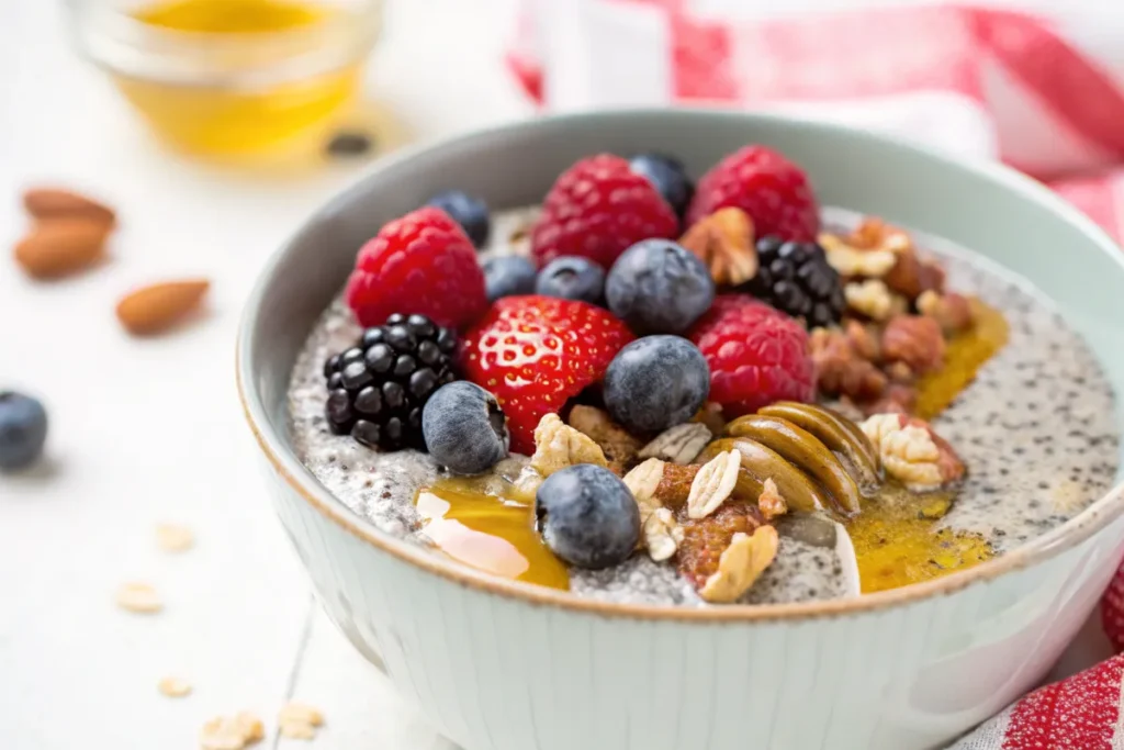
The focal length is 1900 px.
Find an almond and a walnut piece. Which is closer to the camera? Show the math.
Almond: at (60, 246), depth ≈ 41.5 cm
Walnut piece: at (913, 452), depth ≈ 29.0 cm
Comparison: 29.0 < 41.5
Closer to the camera: walnut piece
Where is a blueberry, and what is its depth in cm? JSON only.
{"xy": [588, 516], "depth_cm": 26.4}
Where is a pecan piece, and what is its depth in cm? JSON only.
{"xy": [723, 245], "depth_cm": 32.3}
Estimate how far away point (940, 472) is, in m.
0.291
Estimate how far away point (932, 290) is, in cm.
33.5
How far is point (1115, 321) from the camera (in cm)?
32.2
